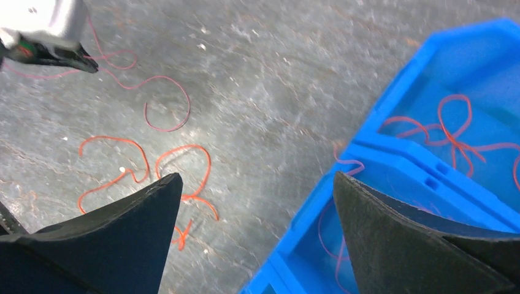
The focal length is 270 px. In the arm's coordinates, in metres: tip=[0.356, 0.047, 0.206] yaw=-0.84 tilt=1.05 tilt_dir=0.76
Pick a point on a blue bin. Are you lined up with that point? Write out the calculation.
Blue bin: pixel (465, 64)
Going straight down, the gripper lands at: (266, 185)
Offset right in the picture ≈ 0.221 m
Offset up in the picture ≈ 0.130 m
Picture right, in the arm's axes = (cos(yaw), sin(yaw)) = (cos(-0.84), sin(-0.84)) = (0.667, -0.745)
Picture up, in the arm's axes = (-sin(yaw), cos(yaw)) = (0.745, 0.667)
Move = offset right × picture right + offset up × picture up = 0.221 × (0.667, -0.745) + 0.130 × (0.745, 0.667) = (0.244, -0.078) m
Target = tip + move = (0.356, 0.047) + (0.244, -0.078) = (0.600, -0.031) m
Length of the move = √(0.244² + (-0.078)²) = 0.256 m
Lined up (within 0.02 m)? 0.256 ≥ 0.02, so no
